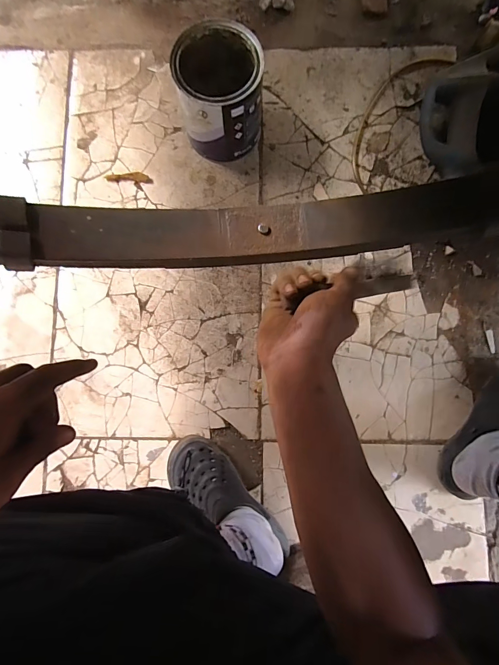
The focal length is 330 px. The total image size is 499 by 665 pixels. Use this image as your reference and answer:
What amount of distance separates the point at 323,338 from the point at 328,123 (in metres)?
0.576

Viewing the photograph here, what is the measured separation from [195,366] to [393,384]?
37.5cm

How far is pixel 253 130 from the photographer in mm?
601

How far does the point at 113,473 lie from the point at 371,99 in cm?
86.6

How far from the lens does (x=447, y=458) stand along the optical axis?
22.94 inches

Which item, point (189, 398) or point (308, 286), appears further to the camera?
point (189, 398)

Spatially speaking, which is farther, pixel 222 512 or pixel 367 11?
pixel 367 11

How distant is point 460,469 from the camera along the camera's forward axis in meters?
0.550

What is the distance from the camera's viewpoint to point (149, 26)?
2.184 ft

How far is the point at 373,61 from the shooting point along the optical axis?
0.658 metres

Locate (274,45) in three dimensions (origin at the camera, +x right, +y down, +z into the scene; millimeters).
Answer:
(50, -575, 671)

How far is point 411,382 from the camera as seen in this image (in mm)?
628

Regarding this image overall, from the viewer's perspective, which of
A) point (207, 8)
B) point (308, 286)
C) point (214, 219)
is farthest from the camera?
point (207, 8)

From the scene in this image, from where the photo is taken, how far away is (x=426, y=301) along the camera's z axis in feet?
2.132

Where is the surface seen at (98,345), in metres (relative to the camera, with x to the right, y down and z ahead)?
(-0.289, 0.024, 0.642)

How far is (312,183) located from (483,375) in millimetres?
491

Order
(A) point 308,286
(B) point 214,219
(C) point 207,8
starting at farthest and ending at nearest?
(C) point 207,8
(B) point 214,219
(A) point 308,286

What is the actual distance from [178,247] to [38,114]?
0.529 meters

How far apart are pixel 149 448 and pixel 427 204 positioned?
23.05 inches

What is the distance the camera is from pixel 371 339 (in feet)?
2.102

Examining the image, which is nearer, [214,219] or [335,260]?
[214,219]

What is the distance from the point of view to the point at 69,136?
65.9 centimetres

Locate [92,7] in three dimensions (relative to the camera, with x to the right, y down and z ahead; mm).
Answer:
(-309, -641, 660)
